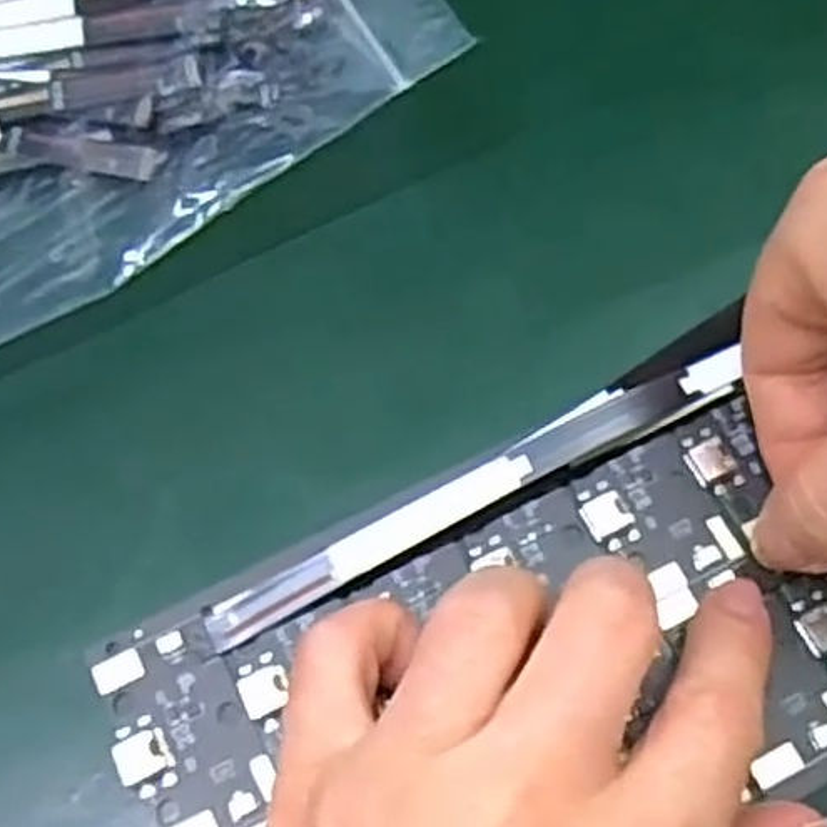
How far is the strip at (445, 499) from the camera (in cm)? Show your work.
Edge pixels: (206, 629), (740, 357)
Actual size: about 10.6 cm
Size in the image = sqrt((740 - 206)^2 + (629 - 357)^2) = 599 px
Focal length: about 1090 px
Distance from the camera = focal length * actual size / size in the image = 1090 * 10.6 / 599 = 19.3 cm
